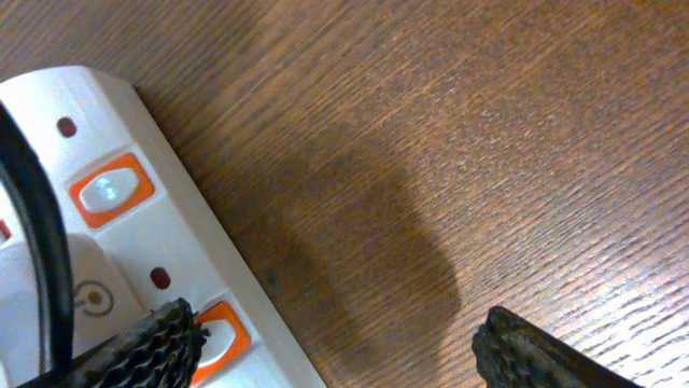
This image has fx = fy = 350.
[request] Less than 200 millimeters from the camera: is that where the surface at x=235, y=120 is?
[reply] Yes.
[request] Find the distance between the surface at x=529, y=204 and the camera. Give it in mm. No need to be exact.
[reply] Roughly 108 millimeters from the viewpoint.
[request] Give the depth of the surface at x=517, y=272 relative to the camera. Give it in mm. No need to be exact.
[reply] I'd estimate 109 millimeters.
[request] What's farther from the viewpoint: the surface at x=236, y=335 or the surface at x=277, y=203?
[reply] The surface at x=277, y=203 is farther.
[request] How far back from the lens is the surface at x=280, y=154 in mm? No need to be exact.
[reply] About 123 millimeters from the camera.
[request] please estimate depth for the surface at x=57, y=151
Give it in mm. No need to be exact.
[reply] Its depth is about 106 millimeters.
